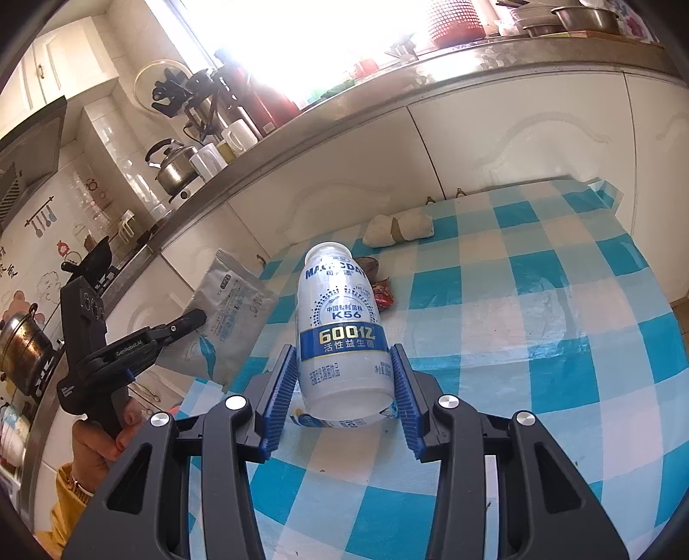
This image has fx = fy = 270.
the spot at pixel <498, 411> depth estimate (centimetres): 14.7
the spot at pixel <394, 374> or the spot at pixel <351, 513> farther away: spot at pixel <351, 513>
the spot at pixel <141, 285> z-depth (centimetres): 64.7
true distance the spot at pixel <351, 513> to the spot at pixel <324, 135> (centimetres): 45.9
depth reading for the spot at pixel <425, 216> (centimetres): 32.6
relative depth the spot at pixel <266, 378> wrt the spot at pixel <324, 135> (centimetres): -27.8
